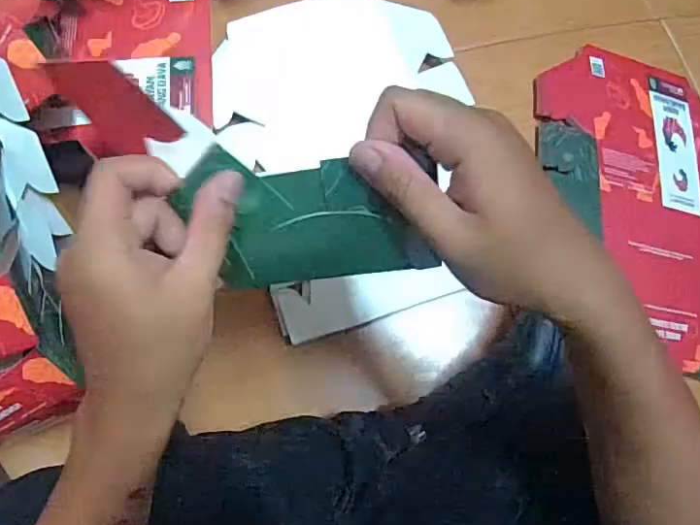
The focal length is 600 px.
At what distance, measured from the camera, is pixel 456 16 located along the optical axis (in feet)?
2.27

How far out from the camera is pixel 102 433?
25.5cm

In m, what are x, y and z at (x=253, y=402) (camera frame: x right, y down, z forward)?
(-0.092, 0.134, 0.560)

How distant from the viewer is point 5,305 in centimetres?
32.8

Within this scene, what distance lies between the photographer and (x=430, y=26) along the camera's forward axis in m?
0.65

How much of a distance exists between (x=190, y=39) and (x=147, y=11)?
0.05m

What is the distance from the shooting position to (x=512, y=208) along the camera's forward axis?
9.96 inches

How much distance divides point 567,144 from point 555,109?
46 mm

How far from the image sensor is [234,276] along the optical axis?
0.30m

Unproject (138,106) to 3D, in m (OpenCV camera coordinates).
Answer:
(-0.181, -0.145, 0.503)

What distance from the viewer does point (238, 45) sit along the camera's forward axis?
24.62 inches

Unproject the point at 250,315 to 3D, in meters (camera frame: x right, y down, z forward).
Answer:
(-0.098, 0.053, 0.580)

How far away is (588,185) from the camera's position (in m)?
0.64

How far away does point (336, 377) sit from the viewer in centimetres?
58.7
